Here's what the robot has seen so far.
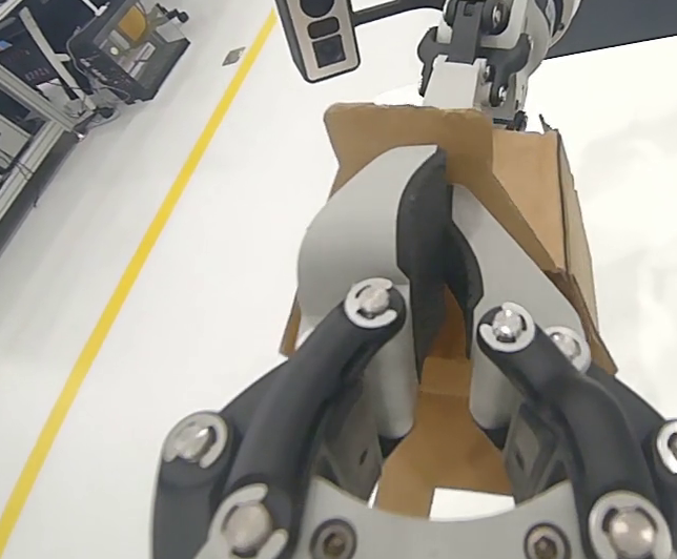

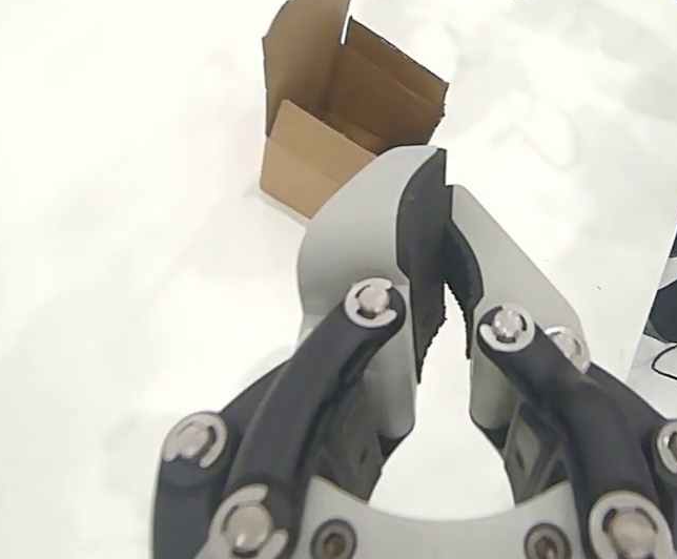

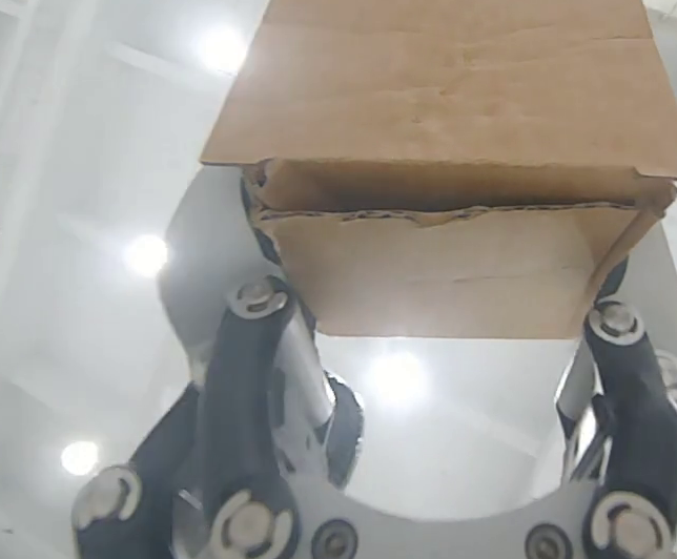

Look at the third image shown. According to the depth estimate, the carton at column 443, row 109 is 0.08 m from the camera.
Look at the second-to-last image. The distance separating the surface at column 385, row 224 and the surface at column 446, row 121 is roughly 0.33 m.
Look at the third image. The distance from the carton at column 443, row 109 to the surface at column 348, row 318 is 0.07 m.
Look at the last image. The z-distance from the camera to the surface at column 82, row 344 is 7.46 m.
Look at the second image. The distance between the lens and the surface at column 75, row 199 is 0.34 m.
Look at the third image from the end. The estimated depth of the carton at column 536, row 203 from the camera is 0.16 m.
